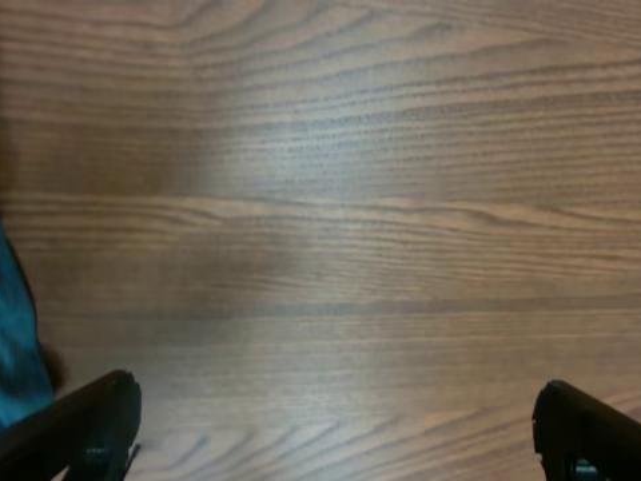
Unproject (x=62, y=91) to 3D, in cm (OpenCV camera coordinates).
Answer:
(-14.3, -8.3, 24.7)

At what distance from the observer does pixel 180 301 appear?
27.9 centimetres

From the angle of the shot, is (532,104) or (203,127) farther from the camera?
(532,104)

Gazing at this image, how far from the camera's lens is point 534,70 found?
30.2cm

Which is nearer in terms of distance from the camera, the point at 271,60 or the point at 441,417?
the point at 271,60

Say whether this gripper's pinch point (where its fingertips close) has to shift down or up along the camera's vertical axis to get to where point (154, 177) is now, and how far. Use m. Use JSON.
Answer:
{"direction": "up", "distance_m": 0.072}

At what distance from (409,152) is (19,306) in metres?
0.254

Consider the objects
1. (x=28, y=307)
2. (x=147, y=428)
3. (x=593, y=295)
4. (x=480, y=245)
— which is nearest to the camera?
(x=28, y=307)

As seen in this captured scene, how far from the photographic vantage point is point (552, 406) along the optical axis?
3.41 inches

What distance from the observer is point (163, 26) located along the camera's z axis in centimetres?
25.1

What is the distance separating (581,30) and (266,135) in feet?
0.792

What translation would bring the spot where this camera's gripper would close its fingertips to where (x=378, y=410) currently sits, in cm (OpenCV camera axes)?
(4.0, 9.4, 22.7)

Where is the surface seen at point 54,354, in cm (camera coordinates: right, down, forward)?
(-16.2, 6.9, 26.9)

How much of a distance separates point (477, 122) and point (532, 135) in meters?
0.046

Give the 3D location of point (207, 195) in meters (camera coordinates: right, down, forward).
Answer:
(-0.069, -0.028, 0.272)

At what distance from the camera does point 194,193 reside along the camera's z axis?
0.270m

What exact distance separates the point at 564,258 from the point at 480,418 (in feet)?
0.476

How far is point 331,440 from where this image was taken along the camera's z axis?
319 millimetres

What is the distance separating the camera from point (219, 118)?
0.266 meters

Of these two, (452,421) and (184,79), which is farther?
(452,421)

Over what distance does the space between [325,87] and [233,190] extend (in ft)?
0.286

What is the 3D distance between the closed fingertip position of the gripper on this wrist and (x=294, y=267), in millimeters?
197

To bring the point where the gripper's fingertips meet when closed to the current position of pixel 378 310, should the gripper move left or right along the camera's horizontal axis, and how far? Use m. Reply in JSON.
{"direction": "right", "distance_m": 0.038}

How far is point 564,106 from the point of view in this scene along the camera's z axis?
0.311 m

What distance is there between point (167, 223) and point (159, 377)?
100 mm

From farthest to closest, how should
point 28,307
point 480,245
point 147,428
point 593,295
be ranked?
point 593,295 > point 480,245 > point 147,428 > point 28,307

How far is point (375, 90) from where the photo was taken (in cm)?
28.1
